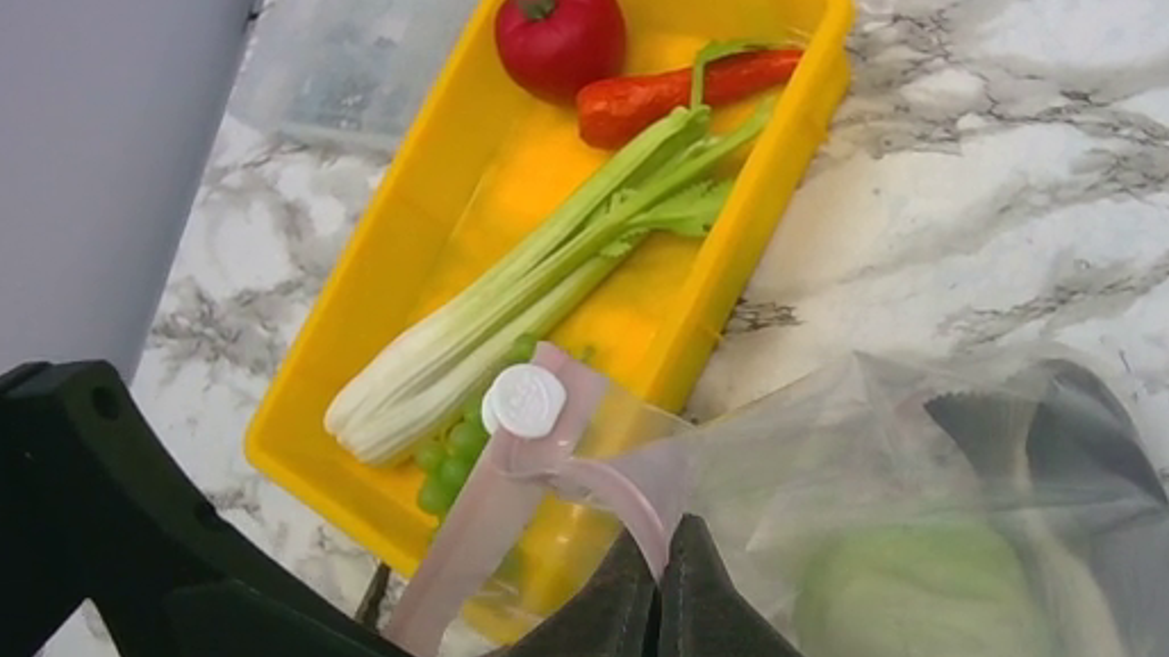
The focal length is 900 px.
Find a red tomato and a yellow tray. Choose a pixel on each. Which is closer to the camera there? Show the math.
Red tomato: pixel (560, 26), depth ≈ 52.2 cm
Yellow tray: pixel (490, 157), depth ≈ 59.3 cm
Comparison: 52.2 < 59.3
Closer: red tomato
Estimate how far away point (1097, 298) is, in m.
0.417
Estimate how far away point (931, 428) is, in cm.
39.0
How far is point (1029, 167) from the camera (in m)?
0.448
